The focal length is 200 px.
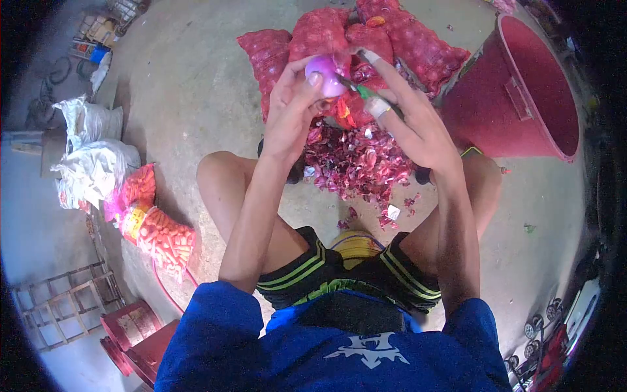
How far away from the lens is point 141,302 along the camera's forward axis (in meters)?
1.190

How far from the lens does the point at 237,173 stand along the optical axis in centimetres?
33.0

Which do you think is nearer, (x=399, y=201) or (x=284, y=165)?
(x=284, y=165)

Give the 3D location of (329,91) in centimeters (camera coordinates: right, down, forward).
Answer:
(2.7, -12.4, 21.5)

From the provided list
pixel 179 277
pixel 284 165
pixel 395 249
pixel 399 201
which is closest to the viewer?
pixel 284 165

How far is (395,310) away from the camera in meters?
0.328

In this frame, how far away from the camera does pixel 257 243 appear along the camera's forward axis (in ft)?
0.989

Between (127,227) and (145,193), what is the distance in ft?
0.721

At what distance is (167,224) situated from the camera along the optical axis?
0.864 meters

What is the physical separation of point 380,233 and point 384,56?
748 mm

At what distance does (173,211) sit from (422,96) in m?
1.246

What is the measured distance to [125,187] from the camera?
80.1 cm

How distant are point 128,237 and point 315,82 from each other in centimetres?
119.3

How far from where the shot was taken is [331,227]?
0.821 m

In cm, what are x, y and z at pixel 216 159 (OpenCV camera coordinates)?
(-16.5, -6.9, 34.2)

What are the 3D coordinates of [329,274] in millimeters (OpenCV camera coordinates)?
(58, 191, 467)

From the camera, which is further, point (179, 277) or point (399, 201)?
point (179, 277)

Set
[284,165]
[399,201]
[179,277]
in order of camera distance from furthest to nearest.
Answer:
[179,277] → [399,201] → [284,165]

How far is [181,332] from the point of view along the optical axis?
0.200 metres

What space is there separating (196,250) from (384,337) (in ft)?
3.435

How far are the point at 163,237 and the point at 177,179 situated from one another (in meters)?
0.327

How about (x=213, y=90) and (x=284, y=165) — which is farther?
(x=213, y=90)

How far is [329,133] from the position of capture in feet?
2.510
